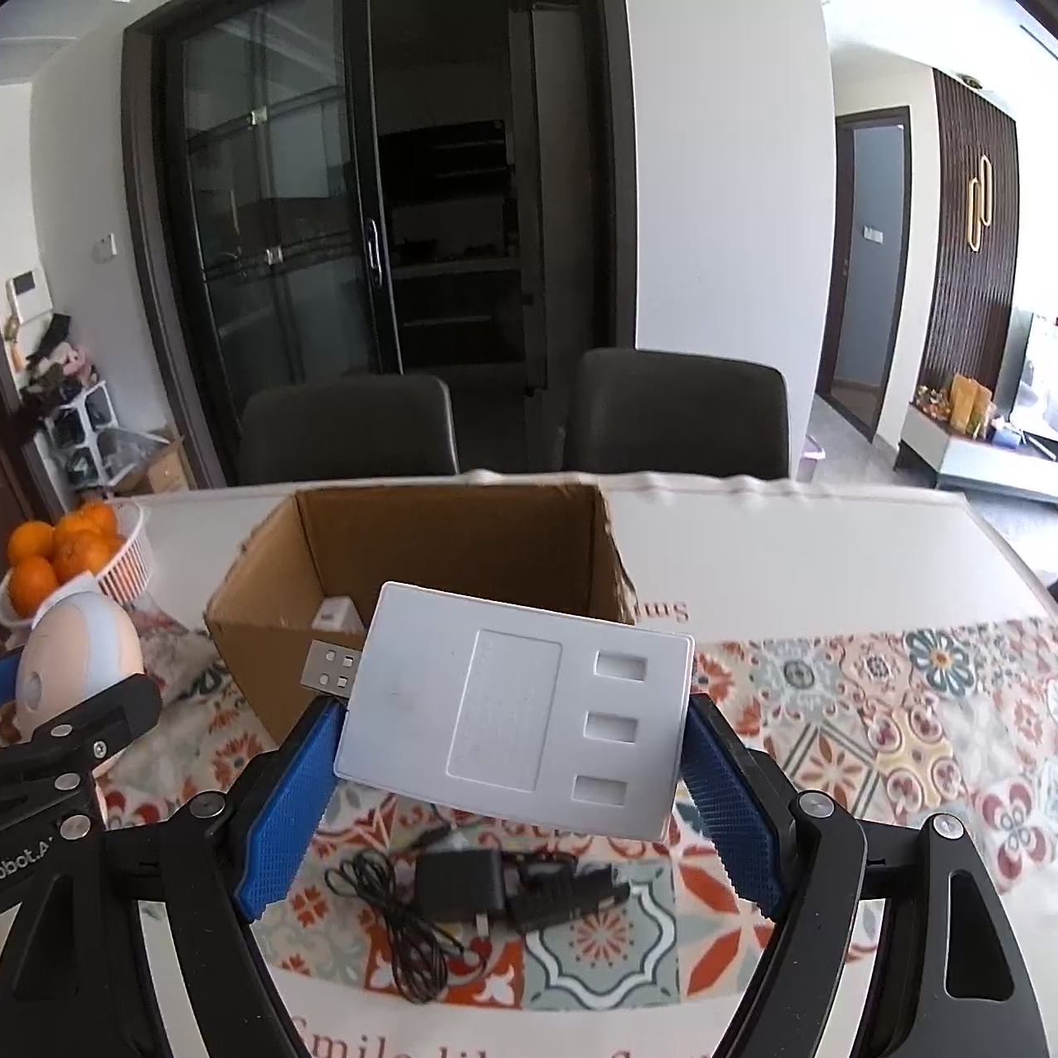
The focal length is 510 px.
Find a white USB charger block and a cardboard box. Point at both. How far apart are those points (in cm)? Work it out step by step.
White USB charger block: pixel (546, 719), depth ≈ 10.6 cm
Cardboard box: pixel (537, 547), depth ≈ 37.8 cm
Gap in the image plane ≈ 4.9 cm
Depth gap = 37.8 - 10.6 = 27.2 cm
Straight-line distance = sqrt(gap in the image plane^2 + depth gap^2) = sqrt(4.9^2 + 27.2^2) = 27.6 cm
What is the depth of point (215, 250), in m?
1.23
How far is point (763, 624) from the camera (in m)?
0.44
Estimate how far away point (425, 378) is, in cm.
69.1
